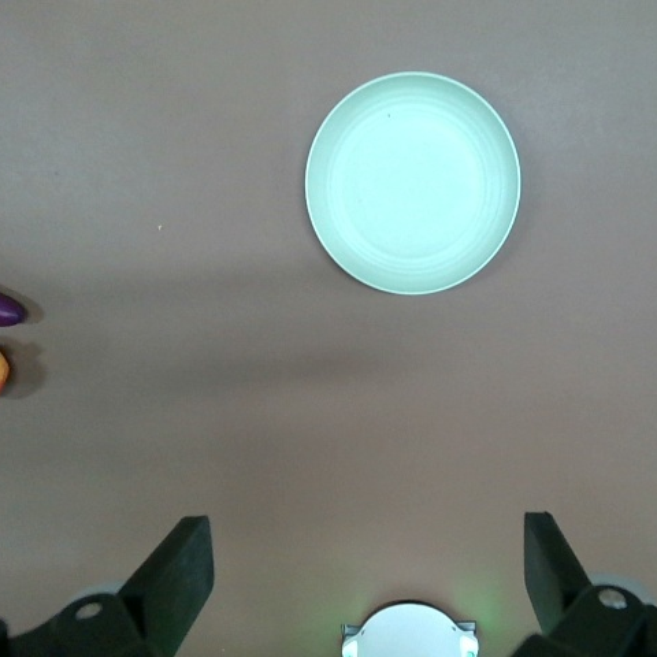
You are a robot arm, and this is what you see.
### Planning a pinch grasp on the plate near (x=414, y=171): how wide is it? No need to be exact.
~22 centimeters.

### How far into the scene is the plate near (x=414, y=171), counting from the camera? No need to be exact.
~56 centimeters.

